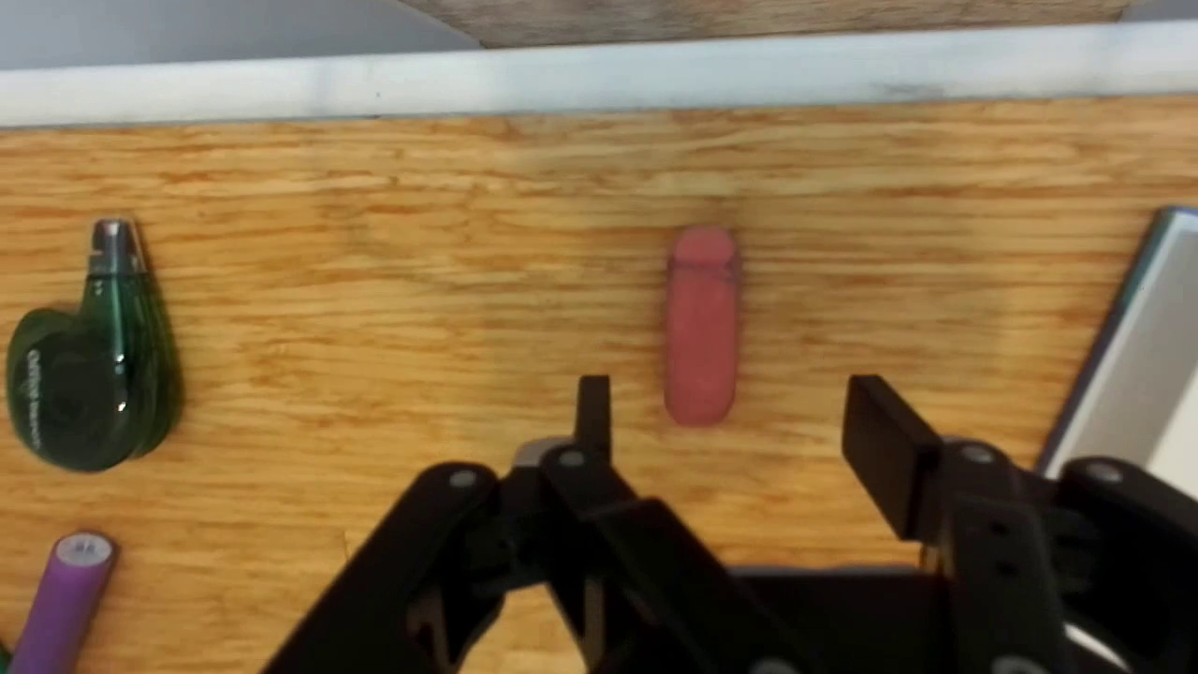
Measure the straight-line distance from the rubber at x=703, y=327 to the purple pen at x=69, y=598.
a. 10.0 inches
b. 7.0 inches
a.
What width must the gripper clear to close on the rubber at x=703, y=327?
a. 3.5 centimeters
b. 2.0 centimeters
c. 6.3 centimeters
b.
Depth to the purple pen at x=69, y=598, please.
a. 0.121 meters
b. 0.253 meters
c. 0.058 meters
b.
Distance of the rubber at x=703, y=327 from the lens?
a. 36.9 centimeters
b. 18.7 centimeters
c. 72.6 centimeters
b.
